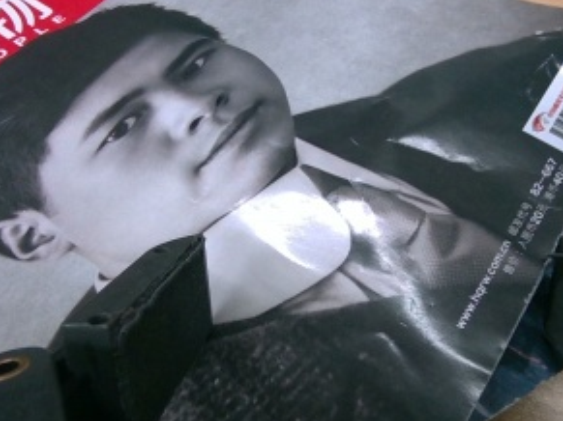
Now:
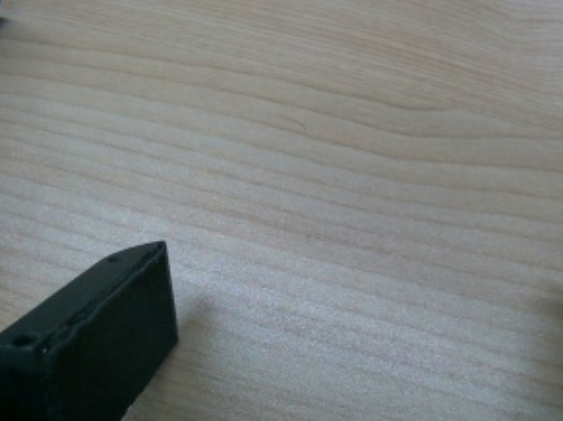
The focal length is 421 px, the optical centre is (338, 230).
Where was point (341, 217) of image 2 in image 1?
out of view
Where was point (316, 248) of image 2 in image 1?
out of view
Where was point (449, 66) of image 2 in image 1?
out of view
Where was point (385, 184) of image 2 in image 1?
out of view
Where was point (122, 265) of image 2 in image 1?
on the gripper
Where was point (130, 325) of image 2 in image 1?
on the gripper
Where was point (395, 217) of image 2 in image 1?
out of view
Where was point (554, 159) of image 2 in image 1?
out of view
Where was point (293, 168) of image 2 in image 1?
out of view
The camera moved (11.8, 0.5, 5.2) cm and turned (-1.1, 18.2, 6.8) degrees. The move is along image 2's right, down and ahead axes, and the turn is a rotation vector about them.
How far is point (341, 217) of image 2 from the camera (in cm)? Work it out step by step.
In image 1: out of view, so can't triangulate
Estimated depth ~ 11.1 cm
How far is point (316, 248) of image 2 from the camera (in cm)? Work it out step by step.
In image 1: out of view, so can't triangulate
Estimated depth ~ 10.7 cm
